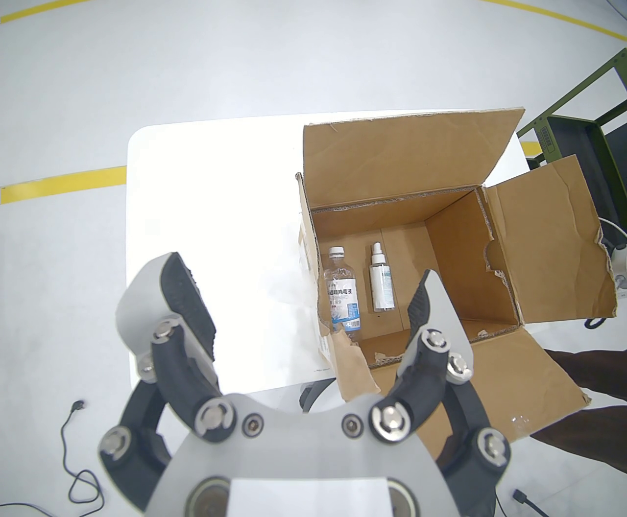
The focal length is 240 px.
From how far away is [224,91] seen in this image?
1262mm

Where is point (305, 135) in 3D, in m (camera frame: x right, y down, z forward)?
(0.002, -0.137, 0.252)

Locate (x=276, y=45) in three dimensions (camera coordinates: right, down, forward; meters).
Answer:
(-0.172, -1.318, 1.356)

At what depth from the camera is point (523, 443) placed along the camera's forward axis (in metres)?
1.034

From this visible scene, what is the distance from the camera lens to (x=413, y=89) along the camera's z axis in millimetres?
1373

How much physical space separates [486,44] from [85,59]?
2685 mm

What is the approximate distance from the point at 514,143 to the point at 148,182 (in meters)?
0.930

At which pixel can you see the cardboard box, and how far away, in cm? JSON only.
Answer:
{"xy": [459, 244], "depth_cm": 43.9}

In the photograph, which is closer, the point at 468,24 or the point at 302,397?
the point at 302,397

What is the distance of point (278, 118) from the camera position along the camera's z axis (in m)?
0.548

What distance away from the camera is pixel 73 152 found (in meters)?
1.123

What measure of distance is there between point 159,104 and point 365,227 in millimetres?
1412

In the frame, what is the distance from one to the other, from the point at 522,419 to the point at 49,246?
1.671 m

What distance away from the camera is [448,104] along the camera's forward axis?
1.374 m

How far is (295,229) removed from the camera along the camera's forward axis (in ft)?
1.652

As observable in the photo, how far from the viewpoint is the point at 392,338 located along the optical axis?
1.430ft

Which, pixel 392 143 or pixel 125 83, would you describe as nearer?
pixel 392 143

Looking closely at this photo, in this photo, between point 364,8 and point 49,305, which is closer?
point 49,305
